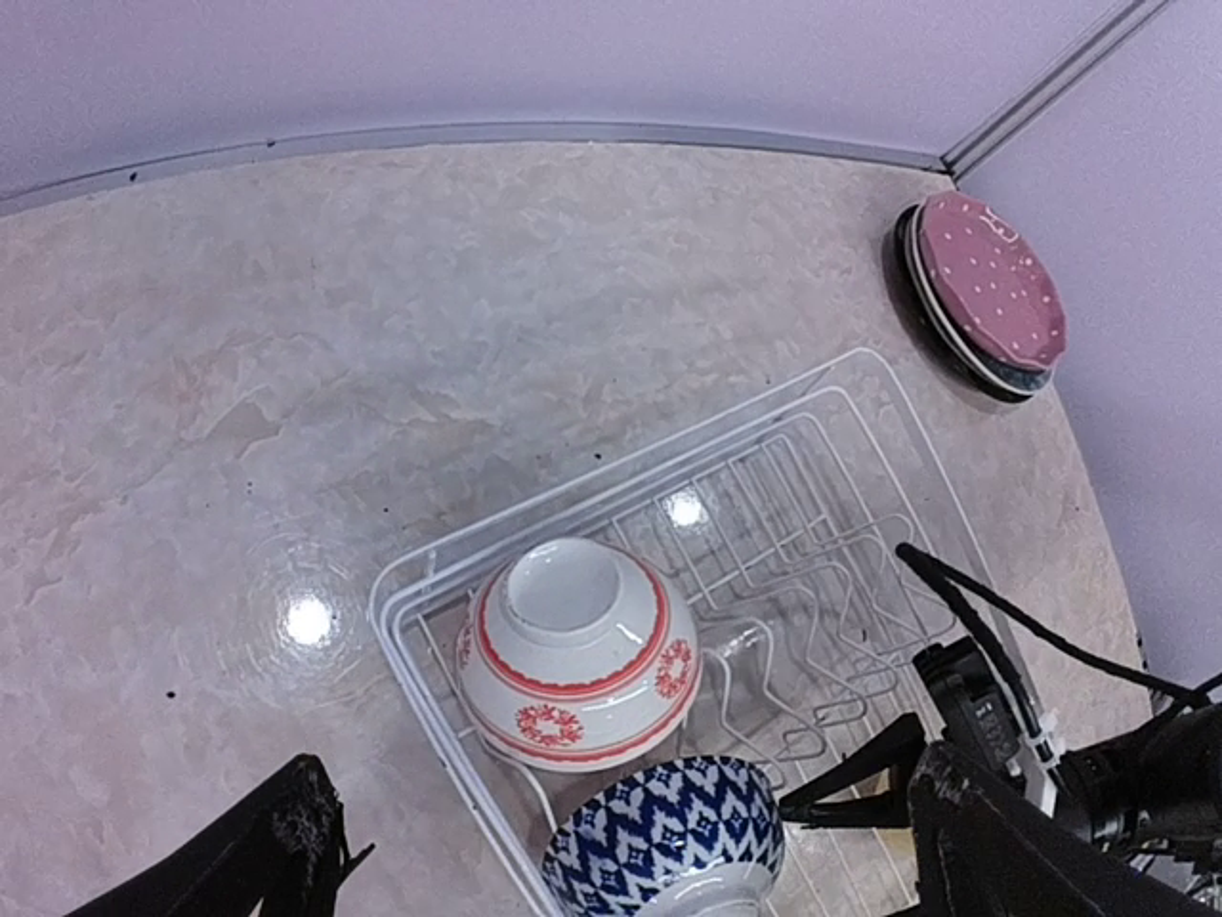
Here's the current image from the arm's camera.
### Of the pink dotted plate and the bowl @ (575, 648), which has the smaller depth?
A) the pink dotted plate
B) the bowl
B)

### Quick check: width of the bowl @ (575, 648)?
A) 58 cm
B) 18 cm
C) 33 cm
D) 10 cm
D)

